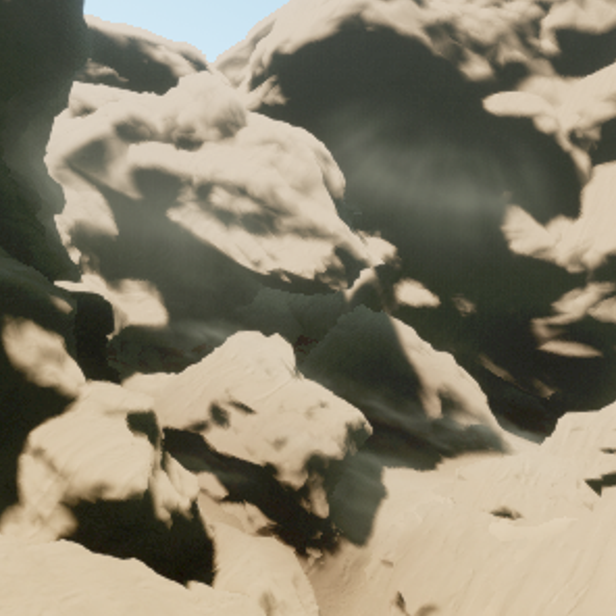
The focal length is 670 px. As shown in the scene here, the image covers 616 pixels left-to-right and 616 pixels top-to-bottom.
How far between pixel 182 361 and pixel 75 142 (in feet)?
90.2

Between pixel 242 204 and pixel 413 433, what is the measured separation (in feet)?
97.2

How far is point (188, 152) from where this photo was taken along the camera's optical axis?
7720cm

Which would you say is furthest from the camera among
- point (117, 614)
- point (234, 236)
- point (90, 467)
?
point (234, 236)

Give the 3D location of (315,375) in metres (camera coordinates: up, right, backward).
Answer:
(-7.65, 0.74, -73.25)

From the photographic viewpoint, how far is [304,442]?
49767mm

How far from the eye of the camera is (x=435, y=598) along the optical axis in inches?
1547

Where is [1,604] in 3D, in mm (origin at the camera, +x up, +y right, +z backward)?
(-9267, -9574, -19952)

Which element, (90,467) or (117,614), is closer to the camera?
(117,614)

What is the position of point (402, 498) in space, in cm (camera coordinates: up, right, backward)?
(-1612, 792, -5519)

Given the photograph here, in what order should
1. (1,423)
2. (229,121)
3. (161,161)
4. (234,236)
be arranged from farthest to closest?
(229,121) → (161,161) → (234,236) → (1,423)

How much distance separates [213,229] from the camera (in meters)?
70.1

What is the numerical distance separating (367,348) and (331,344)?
4793 millimetres

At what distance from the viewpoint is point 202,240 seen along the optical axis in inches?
2801

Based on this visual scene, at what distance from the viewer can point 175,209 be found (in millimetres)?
73142

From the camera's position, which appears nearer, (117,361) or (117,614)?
(117,614)

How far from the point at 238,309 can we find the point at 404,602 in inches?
1811

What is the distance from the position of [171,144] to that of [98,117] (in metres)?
8.85

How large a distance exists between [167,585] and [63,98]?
130ft

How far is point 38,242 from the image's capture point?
45776 mm

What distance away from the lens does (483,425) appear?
72.1 meters

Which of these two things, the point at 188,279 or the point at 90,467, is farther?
the point at 188,279

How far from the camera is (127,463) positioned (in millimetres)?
29779
